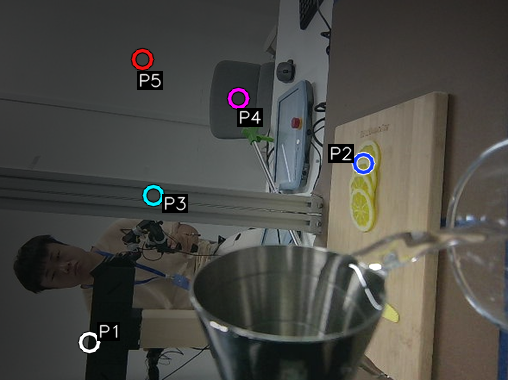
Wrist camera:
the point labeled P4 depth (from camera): 211 cm
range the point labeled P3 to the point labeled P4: 155 cm
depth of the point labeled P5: 259 cm
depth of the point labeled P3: 64 cm
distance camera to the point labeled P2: 55 cm
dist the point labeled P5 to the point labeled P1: 192 cm
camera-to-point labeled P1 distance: 119 cm
